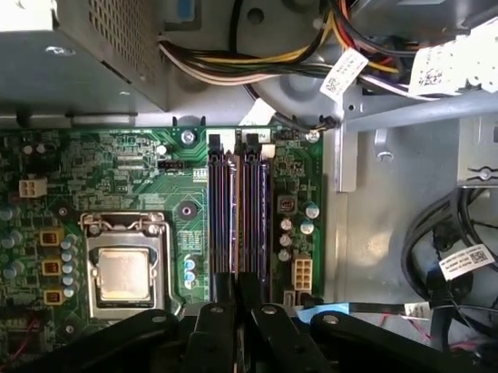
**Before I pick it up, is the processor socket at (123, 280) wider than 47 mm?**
No.

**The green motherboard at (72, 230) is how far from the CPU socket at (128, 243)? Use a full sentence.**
Taking depth into account, the CPU socket at (128, 243) and the green motherboard at (72, 230) are 36 mm apart.

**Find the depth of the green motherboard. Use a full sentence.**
Looking through the camera, the green motherboard is about 216 mm away.

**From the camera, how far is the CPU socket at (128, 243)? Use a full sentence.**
Looking through the camera, the CPU socket at (128, 243) is about 213 mm away.

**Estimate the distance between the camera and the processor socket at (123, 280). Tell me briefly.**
The processor socket at (123, 280) sits 216 mm from the camera.

